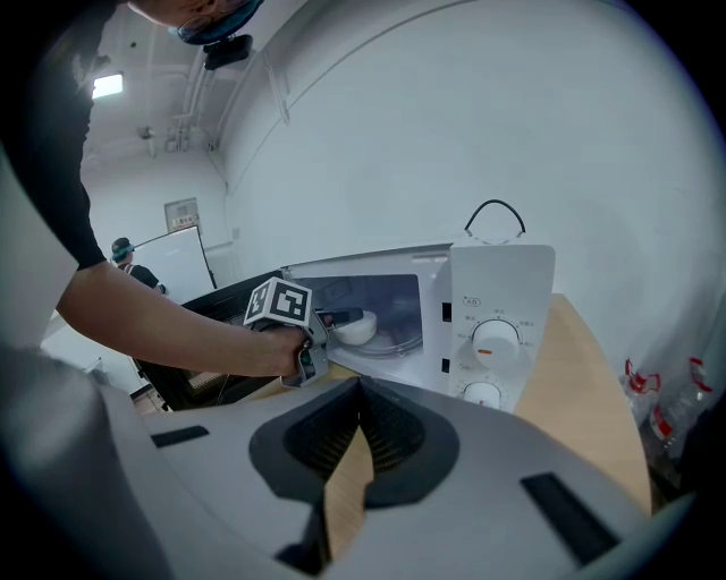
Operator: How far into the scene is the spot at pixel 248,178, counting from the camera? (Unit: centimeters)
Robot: ~132.3 centimeters
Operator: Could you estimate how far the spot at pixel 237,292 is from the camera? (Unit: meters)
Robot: ~0.280 meters
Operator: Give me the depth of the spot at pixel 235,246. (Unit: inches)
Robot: ~77.0 inches
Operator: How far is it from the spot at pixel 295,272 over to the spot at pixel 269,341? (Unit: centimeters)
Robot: ~15.9 centimeters
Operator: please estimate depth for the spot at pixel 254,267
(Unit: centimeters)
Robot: ~181.8 centimeters
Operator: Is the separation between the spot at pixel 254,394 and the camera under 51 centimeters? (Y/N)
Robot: Y
